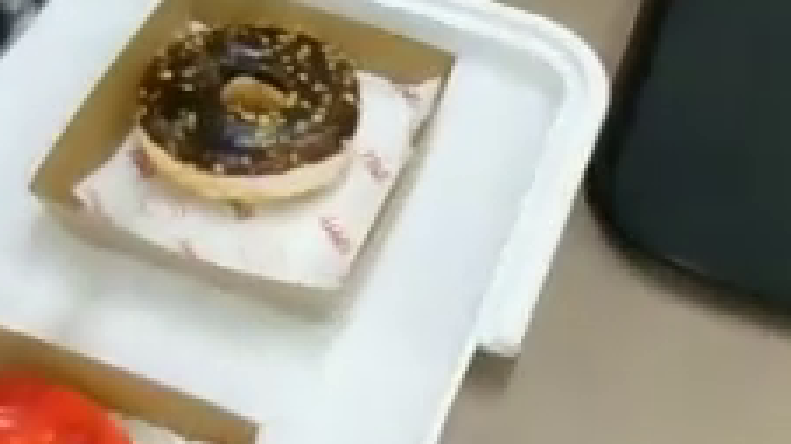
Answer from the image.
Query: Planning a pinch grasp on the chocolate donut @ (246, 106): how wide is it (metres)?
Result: 0.09 metres
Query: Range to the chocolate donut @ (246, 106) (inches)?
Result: 21 inches
